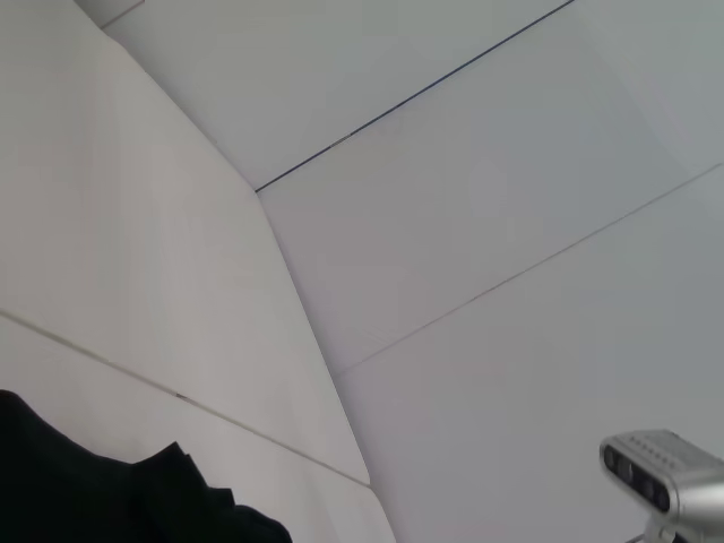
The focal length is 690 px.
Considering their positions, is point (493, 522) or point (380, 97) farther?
point (380, 97)

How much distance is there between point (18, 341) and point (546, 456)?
0.69 metres

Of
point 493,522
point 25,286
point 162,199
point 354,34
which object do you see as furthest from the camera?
point 354,34

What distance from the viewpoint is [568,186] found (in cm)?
101.9

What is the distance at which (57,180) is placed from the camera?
556 millimetres

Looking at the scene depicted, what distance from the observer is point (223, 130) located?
110.3 centimetres

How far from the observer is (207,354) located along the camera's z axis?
64.8 centimetres

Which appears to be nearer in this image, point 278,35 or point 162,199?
point 162,199

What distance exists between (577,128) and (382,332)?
0.42 meters

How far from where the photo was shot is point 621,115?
1.03m

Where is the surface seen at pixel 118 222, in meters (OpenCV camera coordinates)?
(-0.211, -0.048, 0.620)

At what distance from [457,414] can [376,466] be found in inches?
5.43

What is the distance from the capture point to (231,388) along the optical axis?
0.66 meters

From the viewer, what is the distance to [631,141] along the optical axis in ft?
3.31

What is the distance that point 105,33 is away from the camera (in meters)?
0.92

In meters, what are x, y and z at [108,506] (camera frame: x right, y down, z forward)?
(-0.142, 0.133, 0.401)

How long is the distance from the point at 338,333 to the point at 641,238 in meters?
0.46
